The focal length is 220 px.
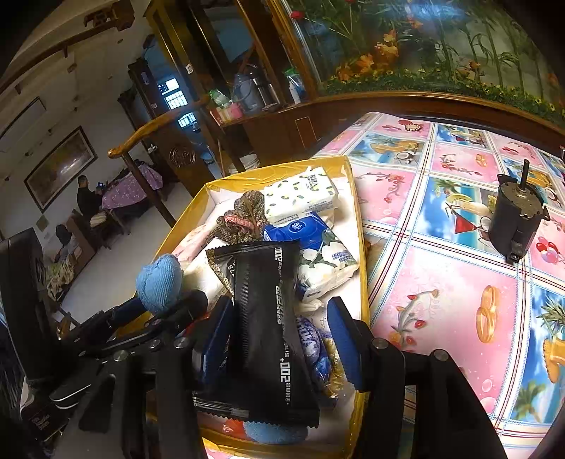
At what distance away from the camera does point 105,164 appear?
3.047 meters

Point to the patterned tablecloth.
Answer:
[441, 282]

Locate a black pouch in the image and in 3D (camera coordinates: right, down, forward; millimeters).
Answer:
(268, 317), at (-6, 41, 116)

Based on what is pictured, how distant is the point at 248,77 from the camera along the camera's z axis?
1300mm

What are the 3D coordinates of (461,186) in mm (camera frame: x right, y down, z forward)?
(251, -79, 212)

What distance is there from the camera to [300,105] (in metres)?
1.226

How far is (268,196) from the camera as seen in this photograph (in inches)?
8.92

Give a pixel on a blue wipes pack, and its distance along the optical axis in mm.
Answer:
(310,243), 176 mm

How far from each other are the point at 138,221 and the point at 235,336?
383.9 cm

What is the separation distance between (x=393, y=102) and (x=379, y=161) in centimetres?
97.0

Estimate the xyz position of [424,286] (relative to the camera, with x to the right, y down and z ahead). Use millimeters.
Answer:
(125, 37, 154)

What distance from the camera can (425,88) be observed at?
28.93 inches

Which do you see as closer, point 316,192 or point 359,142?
point 316,192

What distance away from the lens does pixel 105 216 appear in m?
2.579

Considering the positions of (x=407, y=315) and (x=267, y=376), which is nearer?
(x=267, y=376)

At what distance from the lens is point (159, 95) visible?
2557 mm

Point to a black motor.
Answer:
(516, 219)

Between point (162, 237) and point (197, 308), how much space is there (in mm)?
2517

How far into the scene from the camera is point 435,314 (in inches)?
5.22

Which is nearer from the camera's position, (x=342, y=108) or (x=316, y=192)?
(x=316, y=192)

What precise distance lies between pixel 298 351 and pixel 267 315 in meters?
0.027
